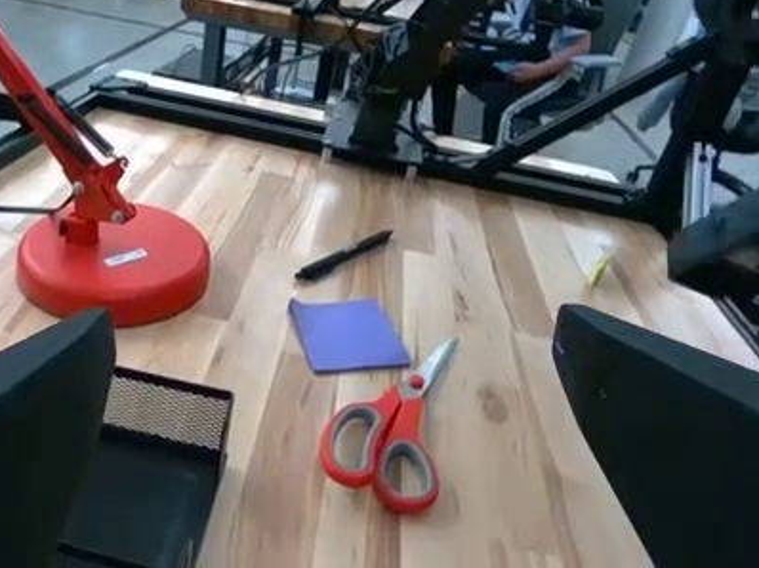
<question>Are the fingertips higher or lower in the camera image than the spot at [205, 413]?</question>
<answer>Higher.</answer>
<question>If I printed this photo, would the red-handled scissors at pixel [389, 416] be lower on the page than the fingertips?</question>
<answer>Yes.</answer>
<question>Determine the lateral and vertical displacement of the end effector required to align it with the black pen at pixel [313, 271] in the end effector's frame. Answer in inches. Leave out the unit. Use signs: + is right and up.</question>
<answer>[0.4, -6.4]</answer>
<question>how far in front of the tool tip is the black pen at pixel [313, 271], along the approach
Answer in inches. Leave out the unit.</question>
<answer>15.8</answer>
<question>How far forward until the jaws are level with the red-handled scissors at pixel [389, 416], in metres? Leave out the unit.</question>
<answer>0.237</answer>
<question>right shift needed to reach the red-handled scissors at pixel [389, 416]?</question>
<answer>Yes.</answer>
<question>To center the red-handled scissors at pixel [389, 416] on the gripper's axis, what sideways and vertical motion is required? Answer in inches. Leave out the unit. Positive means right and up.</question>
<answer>[2.1, -7.6]</answer>
